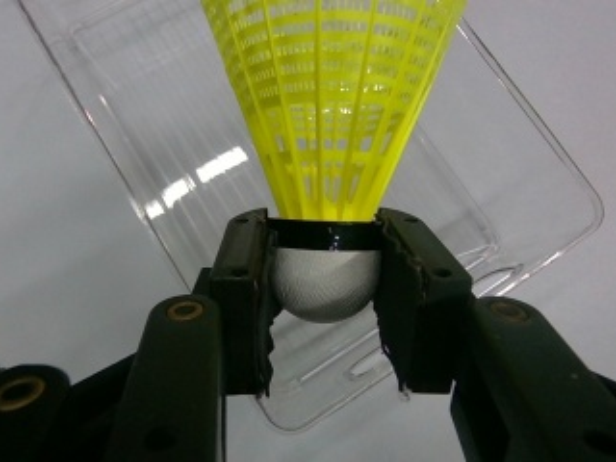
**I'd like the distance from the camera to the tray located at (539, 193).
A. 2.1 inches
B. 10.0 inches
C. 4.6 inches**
B

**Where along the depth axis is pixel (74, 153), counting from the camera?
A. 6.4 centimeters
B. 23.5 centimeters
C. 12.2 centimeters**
B

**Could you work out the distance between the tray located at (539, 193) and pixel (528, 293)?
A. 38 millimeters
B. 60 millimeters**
B

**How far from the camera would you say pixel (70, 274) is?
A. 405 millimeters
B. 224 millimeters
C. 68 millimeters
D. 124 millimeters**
B

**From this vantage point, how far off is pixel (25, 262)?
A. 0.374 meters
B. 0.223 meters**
B

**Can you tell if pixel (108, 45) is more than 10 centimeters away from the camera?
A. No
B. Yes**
B

